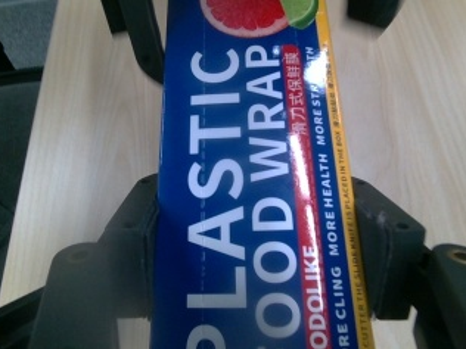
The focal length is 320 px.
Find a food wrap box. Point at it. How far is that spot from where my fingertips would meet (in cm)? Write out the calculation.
Where the fingertips would meet: pixel (246, 195), depth ≈ 11.2 cm
Food wrap box: pixel (258, 283), depth ≈ 6.6 cm
Ahead = object depth - fingertip depth = 6.6 - 11.2 = -4.6 cm
Right of the fingertips ≈ -0.1 cm
Down from the fingertips ≈ 1.6 cm
Total distance = √(ahead² + right² + down²) = √((-4.6)² + (-0.1)² + 1.6²) = 4.9 cm
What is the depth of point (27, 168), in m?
0.226
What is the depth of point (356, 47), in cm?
25.0
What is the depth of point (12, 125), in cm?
34.0
